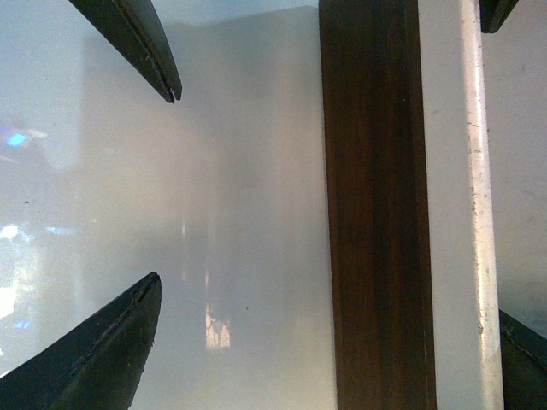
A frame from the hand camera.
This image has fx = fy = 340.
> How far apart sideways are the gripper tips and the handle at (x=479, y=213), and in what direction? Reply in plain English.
The lateral offset of the handle at (x=479, y=213) from the gripper fingertips is 34 millimeters right.
